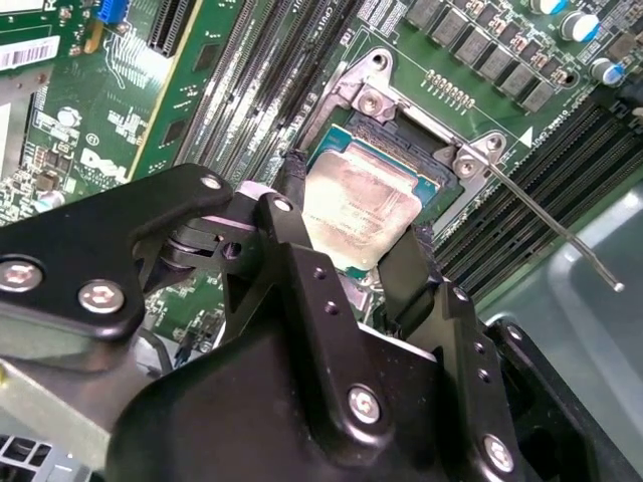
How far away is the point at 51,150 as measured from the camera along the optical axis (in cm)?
16.8

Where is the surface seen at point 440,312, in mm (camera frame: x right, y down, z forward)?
(33, 20, 110)

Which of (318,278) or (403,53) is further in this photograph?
(403,53)

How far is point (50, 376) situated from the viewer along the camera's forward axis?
5.7cm

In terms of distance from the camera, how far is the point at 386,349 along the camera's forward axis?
8.6cm

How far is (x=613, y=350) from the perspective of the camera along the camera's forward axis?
145 millimetres

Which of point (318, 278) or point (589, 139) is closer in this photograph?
point (318, 278)

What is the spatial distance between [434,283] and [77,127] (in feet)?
0.50

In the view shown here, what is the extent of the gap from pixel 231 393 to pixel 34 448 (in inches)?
9.05

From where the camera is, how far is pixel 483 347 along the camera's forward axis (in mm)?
95

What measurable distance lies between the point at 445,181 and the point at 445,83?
3.8 centimetres

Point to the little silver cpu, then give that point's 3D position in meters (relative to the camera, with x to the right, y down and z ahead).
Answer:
[352, 197], at (0.011, -0.015, 0.141)

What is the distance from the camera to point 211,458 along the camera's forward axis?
0.05 metres

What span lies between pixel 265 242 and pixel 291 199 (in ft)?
0.08

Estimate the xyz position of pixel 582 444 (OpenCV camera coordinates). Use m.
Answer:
(0.055, 0.043, 0.082)

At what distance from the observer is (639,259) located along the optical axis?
6.05 inches

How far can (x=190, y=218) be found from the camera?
0.09 meters

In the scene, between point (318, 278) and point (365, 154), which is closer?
point (318, 278)
